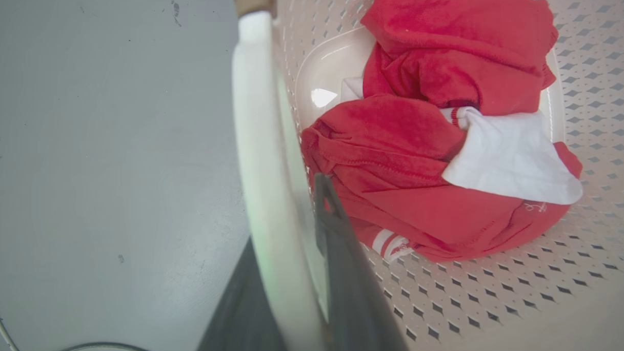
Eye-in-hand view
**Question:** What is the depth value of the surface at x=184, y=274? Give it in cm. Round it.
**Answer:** 42 cm

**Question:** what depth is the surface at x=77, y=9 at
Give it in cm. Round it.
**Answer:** 38 cm

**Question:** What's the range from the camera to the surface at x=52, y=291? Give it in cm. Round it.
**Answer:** 40 cm

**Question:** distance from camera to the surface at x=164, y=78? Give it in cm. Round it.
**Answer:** 41 cm

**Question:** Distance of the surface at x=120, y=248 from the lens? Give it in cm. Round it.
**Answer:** 41 cm

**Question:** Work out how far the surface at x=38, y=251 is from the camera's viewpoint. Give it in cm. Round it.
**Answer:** 40 cm

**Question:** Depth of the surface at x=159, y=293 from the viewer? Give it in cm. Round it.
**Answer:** 41 cm

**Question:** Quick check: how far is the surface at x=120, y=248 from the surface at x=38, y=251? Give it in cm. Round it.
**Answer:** 14 cm

